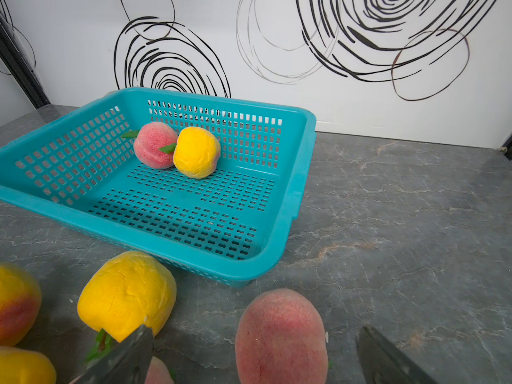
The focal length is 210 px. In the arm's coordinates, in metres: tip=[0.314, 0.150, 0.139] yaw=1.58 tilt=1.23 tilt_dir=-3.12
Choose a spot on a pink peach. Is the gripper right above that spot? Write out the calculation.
Pink peach: pixel (280, 335)
Going straight down, the gripper lands at: (268, 350)
Offset right in the image ≈ 0.009 m
Offset up in the image ≈ 0.008 m
Image right, in the arm's axes = (cos(yaw), sin(yaw)) = (cos(1.58), sin(1.58)) = (-0.009, 1.000)
Image up, in the arm's axes = (-sin(yaw), cos(yaw)) = (-1.000, -0.009)
Move = offset right · image right + offset up · image up = 0.009 · (-0.009, 1.000) + 0.008 · (-1.000, -0.009) = (-0.008, 0.009) m
Goal = tip + move = (0.314, 0.150) + (-0.008, 0.009) = (0.306, 0.159) m
Distance to move = √((-0.008)² + 0.009²) = 0.012 m
Lined up (within 0.02 m)? 0.012 < 0.02, so yes
